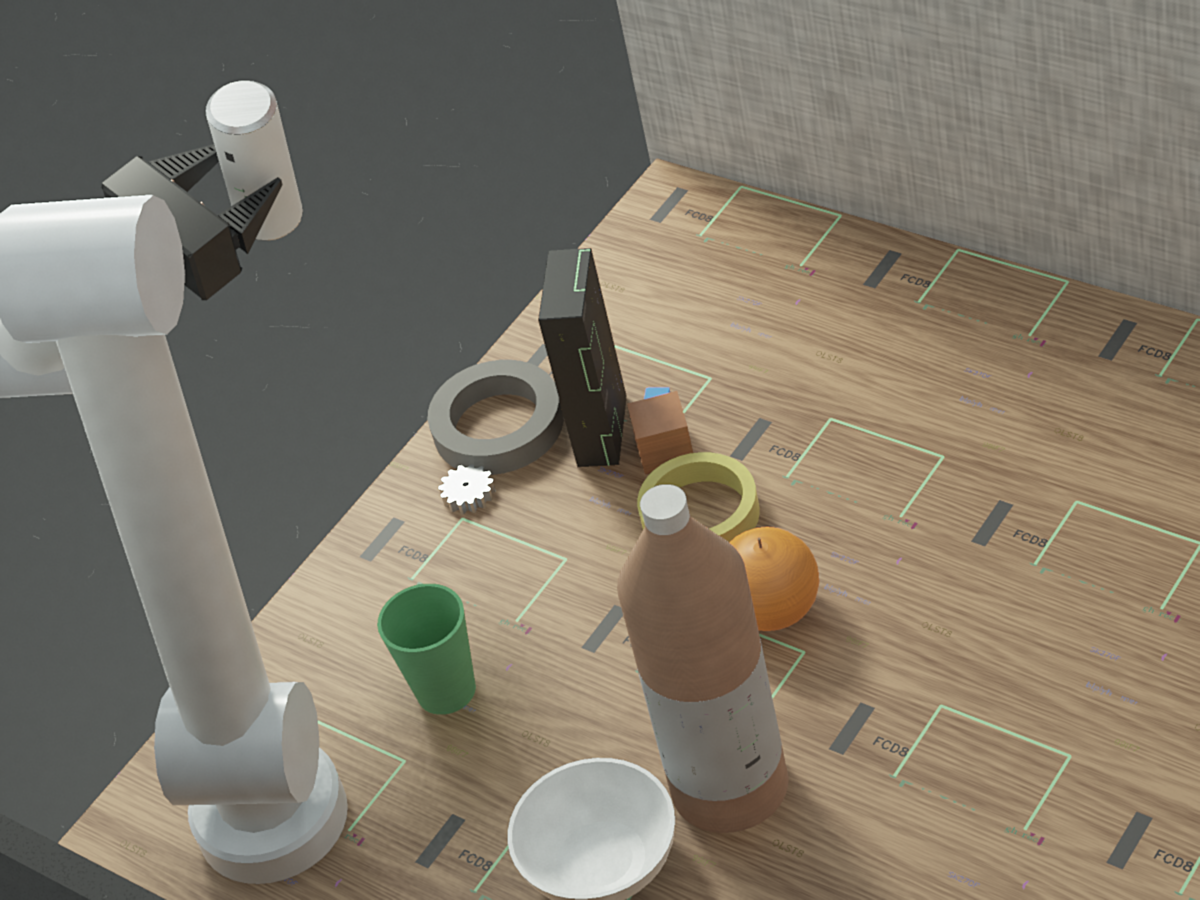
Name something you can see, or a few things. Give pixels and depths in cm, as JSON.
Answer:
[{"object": "cube", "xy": [659, 429], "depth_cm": 209.6}, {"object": "box", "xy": [583, 357], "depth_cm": 204.7}]

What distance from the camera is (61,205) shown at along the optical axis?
5.334 feet

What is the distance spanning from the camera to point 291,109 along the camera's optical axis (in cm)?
394.6

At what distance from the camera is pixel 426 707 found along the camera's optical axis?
6.507 feet

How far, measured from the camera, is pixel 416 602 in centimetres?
196.7

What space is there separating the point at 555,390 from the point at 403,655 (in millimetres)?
344

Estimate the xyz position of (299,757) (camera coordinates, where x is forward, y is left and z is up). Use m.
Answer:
(1.857, 0.218, -0.223)

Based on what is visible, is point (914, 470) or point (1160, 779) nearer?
point (1160, 779)

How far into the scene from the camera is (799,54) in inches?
86.54

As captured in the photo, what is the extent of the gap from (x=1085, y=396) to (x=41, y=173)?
226.8 centimetres

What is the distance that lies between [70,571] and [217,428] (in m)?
0.289

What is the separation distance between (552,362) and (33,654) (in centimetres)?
141.6

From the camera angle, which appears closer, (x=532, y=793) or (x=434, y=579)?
(x=532, y=793)

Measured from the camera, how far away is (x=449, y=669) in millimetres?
1942

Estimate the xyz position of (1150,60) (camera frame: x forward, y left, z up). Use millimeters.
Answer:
(1978, -425, 301)

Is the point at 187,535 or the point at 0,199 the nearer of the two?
the point at 187,535

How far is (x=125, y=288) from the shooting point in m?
1.591

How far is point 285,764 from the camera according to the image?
1825 mm
